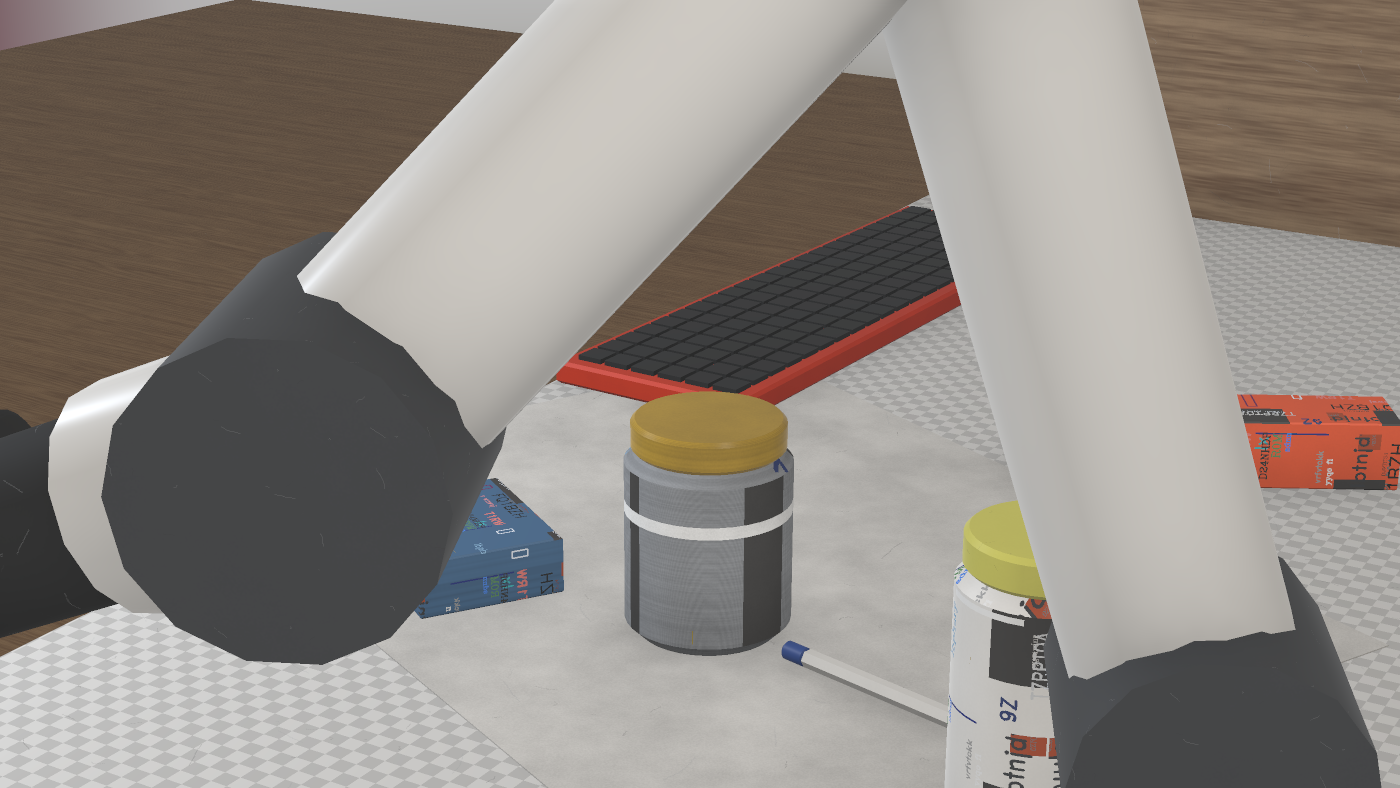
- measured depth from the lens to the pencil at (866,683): 3 ft
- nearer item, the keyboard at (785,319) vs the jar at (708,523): The jar
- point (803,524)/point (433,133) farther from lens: Point (803,524)
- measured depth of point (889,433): 4 ft
